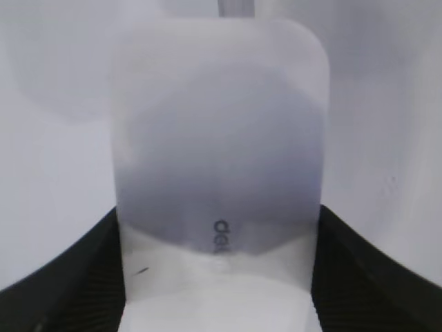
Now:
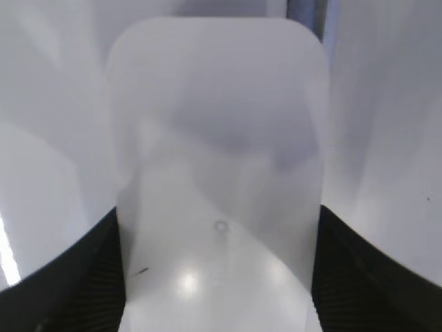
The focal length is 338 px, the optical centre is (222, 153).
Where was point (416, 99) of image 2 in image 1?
[311, 176]
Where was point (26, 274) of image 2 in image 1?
hidden
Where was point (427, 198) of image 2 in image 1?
hidden
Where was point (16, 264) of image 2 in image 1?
hidden
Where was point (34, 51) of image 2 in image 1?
[100, 167]
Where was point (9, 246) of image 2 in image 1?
hidden
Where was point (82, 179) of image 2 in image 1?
hidden
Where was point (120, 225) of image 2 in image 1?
on the gripper
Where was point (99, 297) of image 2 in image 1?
on the gripper
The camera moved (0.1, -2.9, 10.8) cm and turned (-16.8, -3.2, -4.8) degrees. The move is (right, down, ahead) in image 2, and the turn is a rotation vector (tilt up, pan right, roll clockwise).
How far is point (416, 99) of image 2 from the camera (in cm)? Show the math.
Match in image 1: (311, 176)
Lens distortion: small
With the camera's turn undone = (311, 176) rotated by (16.8, 3.2, 4.8) degrees = (336, 84)
Shift in x = 336 - 416 = -80 px
Pixels from centre = 336 - 222 = 114 px
Depth = (focal length * move right - pixels from centre * move ahead) / shift = (338 * 0.1 - 114 * 10.8) / (-80) = (33.8 - 1231.2) / (-80) = -1197.4 / (-80) = 15.0 cm
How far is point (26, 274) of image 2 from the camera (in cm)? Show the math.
Match in image 1: hidden, so can't triangulate
Depth by eye ~ 17.3 cm
